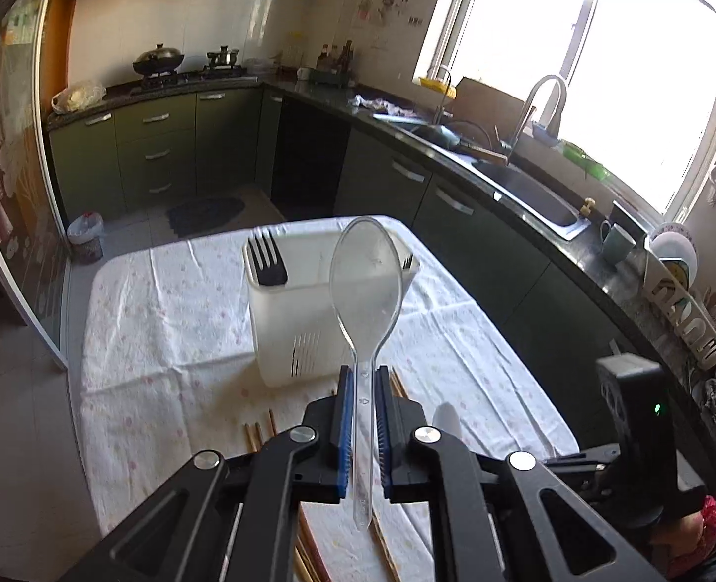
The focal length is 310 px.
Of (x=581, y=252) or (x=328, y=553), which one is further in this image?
(x=581, y=252)

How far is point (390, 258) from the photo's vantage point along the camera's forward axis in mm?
145

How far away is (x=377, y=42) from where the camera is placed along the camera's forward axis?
1.375 m

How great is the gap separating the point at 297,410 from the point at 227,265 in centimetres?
25.2

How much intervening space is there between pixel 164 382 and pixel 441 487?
333mm

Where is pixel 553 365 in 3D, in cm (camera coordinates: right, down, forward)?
(51.3, 19.2, 66.9)

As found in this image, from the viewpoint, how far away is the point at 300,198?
1.474 meters

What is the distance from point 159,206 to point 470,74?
1.932 metres

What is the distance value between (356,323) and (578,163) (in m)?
1.232

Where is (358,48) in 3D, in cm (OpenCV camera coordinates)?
(-0.6, -153.8, 149.1)

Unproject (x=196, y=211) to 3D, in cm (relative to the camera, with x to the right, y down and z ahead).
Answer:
(-101.1, -50.6, 168.5)

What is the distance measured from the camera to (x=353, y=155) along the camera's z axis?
105.5 centimetres

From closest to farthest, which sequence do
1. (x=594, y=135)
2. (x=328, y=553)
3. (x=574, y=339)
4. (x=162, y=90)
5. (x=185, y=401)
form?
(x=328, y=553)
(x=185, y=401)
(x=574, y=339)
(x=594, y=135)
(x=162, y=90)

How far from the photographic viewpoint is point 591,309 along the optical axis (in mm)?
551

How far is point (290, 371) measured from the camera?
304 millimetres

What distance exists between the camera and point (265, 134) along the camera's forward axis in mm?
1581

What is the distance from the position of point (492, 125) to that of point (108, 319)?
1354 millimetres

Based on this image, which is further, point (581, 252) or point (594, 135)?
point (594, 135)

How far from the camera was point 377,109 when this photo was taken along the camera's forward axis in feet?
3.681

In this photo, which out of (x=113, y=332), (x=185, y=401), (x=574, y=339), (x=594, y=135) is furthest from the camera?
(x=594, y=135)

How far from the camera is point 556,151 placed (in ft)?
3.059

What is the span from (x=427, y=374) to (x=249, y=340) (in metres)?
0.229

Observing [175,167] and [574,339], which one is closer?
[574,339]
